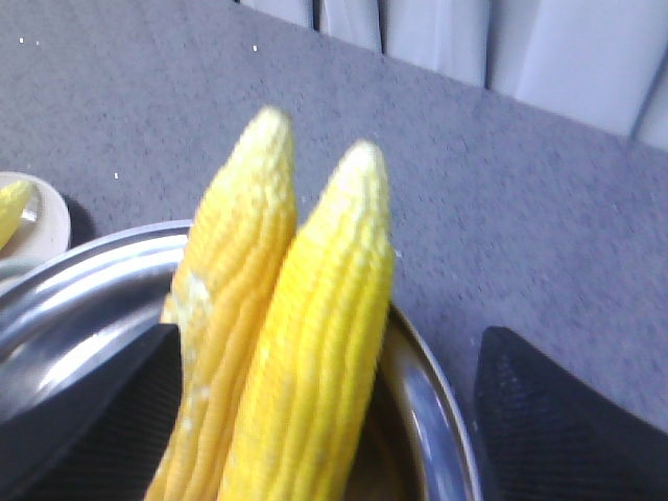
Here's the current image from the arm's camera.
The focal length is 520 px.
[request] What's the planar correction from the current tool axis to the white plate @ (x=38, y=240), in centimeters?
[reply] 23.7 cm to the left, 8.6 cm down
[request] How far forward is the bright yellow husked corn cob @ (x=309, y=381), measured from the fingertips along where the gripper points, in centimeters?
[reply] about 5.1 cm
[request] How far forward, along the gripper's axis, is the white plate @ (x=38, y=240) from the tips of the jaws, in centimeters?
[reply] about 29.5 cm
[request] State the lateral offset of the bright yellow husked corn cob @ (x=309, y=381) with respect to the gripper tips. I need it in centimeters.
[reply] 0.8 cm to the left
